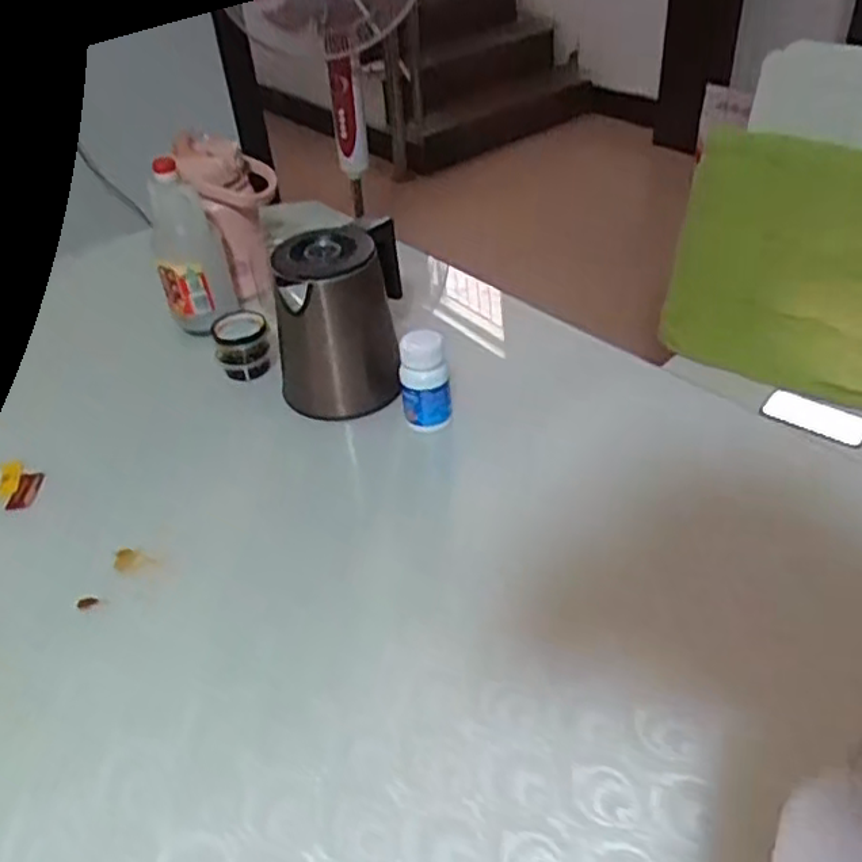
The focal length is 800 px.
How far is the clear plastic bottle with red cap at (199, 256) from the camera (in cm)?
101.2
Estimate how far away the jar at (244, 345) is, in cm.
99.0
